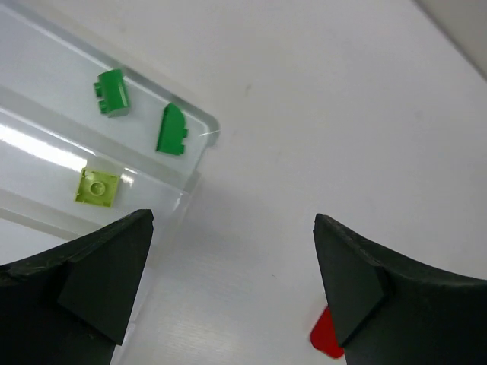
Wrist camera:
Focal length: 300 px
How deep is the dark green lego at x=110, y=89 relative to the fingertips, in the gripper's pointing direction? 14 cm
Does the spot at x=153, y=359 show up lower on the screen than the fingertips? Yes
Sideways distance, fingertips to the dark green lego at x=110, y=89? Left by 11 cm
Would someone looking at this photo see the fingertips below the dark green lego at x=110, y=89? Yes
